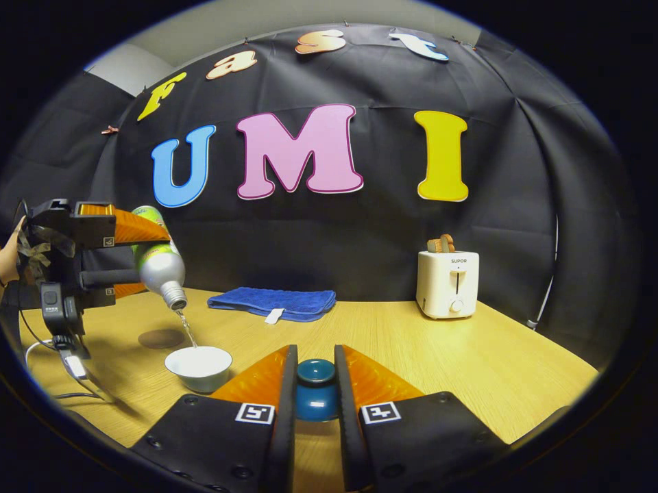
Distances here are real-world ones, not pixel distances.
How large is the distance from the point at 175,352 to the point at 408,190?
25.46 inches

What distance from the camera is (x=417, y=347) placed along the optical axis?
325 mm

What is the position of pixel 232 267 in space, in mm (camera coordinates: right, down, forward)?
(-338, 83, 716)

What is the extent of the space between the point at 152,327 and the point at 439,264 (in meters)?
0.69

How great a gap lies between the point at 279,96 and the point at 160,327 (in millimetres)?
859

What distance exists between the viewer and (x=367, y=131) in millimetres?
548

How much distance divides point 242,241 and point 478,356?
720 millimetres

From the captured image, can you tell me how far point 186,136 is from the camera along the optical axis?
62.4 centimetres

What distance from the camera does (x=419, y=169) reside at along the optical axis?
21.44 inches

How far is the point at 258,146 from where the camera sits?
60.5 centimetres

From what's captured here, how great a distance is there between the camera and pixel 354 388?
83mm

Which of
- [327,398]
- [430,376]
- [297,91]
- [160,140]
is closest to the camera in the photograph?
[327,398]

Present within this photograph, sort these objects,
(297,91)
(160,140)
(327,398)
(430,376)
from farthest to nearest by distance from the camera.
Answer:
(160,140)
(297,91)
(430,376)
(327,398)

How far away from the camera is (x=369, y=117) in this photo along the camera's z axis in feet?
1.76

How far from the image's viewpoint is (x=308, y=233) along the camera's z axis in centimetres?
65.1

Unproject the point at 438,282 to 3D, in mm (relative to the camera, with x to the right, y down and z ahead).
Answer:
(237, 86, 427)

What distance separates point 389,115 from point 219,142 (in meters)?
0.57

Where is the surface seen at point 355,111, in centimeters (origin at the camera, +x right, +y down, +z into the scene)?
(8.7, -46.0, 53.9)

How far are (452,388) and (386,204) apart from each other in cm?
52.4

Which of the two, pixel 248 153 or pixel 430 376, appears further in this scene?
pixel 248 153

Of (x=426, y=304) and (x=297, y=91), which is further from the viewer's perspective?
(x=297, y=91)

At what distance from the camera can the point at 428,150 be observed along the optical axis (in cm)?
51.6
